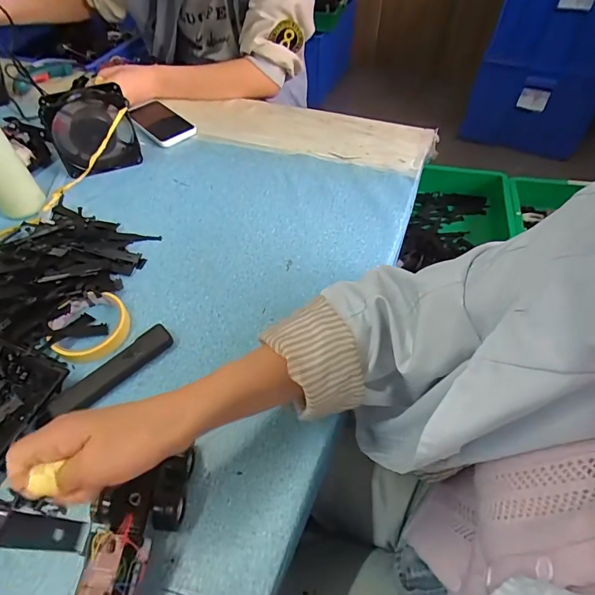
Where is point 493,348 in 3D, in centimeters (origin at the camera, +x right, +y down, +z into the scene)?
(11.2, 2.9, 24.4)

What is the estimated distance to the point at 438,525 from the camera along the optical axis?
388mm

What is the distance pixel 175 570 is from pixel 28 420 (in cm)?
20.1

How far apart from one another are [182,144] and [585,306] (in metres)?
0.67

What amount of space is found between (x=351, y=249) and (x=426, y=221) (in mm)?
657

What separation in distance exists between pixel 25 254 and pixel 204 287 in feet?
0.80

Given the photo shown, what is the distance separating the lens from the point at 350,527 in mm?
525

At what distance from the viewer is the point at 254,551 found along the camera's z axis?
1.088ft

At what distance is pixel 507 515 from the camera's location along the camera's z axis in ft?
0.86

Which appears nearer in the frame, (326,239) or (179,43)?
(326,239)

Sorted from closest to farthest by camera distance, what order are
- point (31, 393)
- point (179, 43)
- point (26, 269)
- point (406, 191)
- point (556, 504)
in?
1. point (556, 504)
2. point (31, 393)
3. point (26, 269)
4. point (406, 191)
5. point (179, 43)

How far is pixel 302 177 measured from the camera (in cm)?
64.1

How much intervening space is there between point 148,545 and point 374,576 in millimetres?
277

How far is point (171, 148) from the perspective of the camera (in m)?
0.70

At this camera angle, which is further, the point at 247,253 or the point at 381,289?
the point at 247,253

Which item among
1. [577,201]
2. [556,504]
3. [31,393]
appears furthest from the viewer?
[31,393]

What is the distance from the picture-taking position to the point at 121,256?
1.738ft

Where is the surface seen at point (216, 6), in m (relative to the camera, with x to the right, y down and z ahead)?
(-0.172, -0.616, 0.855)

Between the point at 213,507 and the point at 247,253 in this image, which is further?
the point at 247,253

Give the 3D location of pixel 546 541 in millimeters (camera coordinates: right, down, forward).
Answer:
(133, 131, 231)

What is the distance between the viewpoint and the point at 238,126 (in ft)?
2.42

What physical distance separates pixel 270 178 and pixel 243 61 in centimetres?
31.9

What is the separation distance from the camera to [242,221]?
22.80 inches
